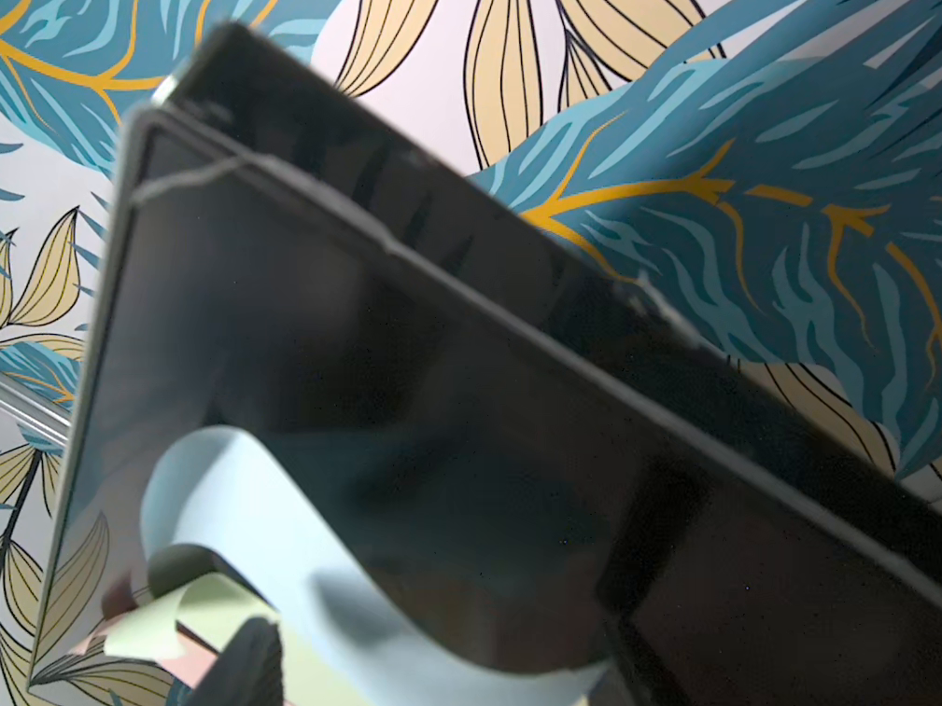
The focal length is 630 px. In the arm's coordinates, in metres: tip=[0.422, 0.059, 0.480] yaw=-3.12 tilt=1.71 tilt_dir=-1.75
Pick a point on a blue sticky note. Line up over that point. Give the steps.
Blue sticky note: pixel (248, 505)
Going straight down, the gripper lands at: (435, 647)
Offset right in the picture ≈ -0.003 m
Offset up in the picture ≈ 0.008 m
Picture right, in the arm's axes = (cos(yaw), sin(yaw)) = (cos(-3.12), sin(-3.12)) = (-1.000, -0.022)
Picture up, in the arm's axes = (-sin(yaw), cos(yaw)) = (0.022, -1.000)
Move = offset right * picture right + offset up * picture up = -0.003 * (-1.000, -0.022) + 0.008 * (0.022, -1.000) = (0.003, -0.008) m
New position = tip + move = (0.422, 0.059) + (0.003, -0.008) = (0.425, 0.051) m
Distance to move = sqrt(0.003^2 + (-0.008)^2) = 0.009 m
Lined up already (within 0.02 m)? 0.009 < 0.02, so yes
